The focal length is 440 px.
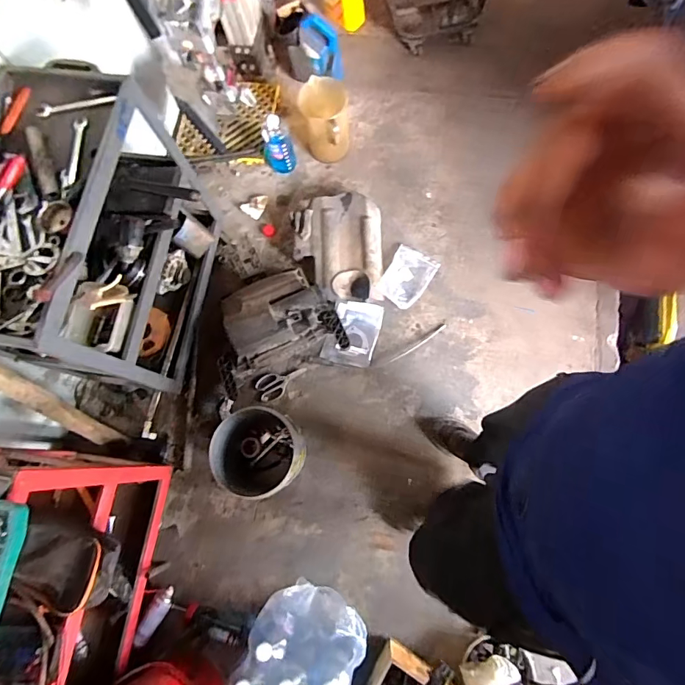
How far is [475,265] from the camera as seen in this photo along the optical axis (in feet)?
4.96

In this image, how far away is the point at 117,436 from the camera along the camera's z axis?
1371 mm

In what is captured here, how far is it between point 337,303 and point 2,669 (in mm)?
1211

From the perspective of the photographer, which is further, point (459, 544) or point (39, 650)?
point (39, 650)

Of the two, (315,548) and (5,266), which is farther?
(315,548)

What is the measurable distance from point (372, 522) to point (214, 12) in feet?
5.20

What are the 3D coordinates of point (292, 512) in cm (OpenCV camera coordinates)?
(-15.4, 52.9, 137.1)

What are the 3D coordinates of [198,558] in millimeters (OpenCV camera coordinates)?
(-441, 659, 1347)

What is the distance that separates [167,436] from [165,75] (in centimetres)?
115.5

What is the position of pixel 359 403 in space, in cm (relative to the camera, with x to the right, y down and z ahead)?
(5.4, 19.7, 143.6)

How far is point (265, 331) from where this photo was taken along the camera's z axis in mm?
1354

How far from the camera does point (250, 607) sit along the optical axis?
127.1cm

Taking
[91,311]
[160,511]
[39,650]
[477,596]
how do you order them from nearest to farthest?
[477,596]
[39,650]
[91,311]
[160,511]

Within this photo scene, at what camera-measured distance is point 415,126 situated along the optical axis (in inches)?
64.79

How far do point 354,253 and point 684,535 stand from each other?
4.052 feet

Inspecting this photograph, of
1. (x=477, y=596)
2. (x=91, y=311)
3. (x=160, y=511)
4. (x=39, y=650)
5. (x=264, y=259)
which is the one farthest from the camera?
(x=264, y=259)

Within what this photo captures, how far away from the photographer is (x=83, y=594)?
93.5cm

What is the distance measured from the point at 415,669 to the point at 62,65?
5.532 feet

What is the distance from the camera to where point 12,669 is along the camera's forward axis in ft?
3.04

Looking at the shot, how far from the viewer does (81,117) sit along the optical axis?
1034 mm

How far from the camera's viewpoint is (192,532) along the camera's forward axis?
4.486ft

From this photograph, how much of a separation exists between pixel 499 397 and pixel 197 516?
1.03m

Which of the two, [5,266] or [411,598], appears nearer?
[5,266]
